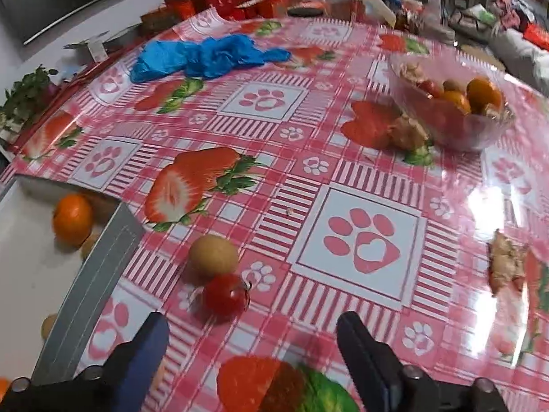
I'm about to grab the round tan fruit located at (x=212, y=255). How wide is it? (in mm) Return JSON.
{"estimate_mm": 27}
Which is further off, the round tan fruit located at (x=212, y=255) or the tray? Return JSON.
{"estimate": "tray"}
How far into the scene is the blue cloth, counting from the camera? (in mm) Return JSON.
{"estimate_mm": 302}
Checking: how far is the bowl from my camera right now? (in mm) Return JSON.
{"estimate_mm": 164}
